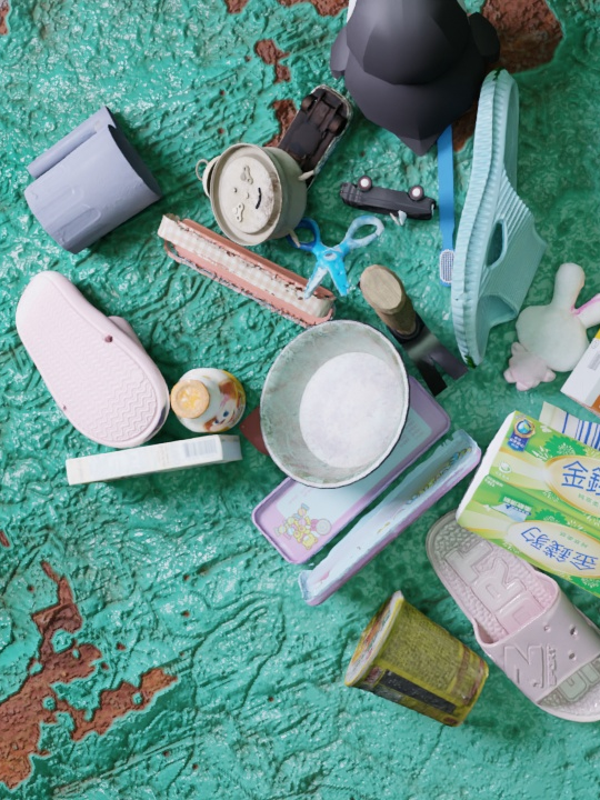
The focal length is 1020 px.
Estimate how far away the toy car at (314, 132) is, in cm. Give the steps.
Edges: (350, 103), (303, 179)
Physical span across the view ≈ 8.7 cm
Apparent span = sqrt((350 - 303)^2 + (179 - 103)^2) = 89 px
Distance = focal length * physical span / apparent span = 1020 * 8.7 / 89 = 99.7 cm
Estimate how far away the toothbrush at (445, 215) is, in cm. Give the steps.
Edges: (445, 130), (448, 286)
Physical span across the view ≈ 15.0 cm
Apparent span = sqrt((448 - 445)^2 + (286 - 130)^2) = 156 px
Distance = focal length * physical span / apparent span = 1020 * 15.0 / 156 = 98.1 cm
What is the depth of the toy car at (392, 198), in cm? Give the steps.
Edges: (340, 188), (434, 206)
Physical span across the view ≈ 9.1 cm
Apparent span = sqrt((434 - 340)^2 + (206 - 188)^2) = 96 px
Distance = focal length * physical span / apparent span = 1020 * 9.1 / 96 = 96.7 cm
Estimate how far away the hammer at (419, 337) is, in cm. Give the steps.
Edges: (368, 266), (454, 379)
Physical span across the view ≈ 11.7 cm
Apparent span = sqrt((454 - 368)^2 + (379 - 266)^2) = 142 px
Distance = focal length * physical span / apparent span = 1020 * 11.7 / 142 = 84.0 cm
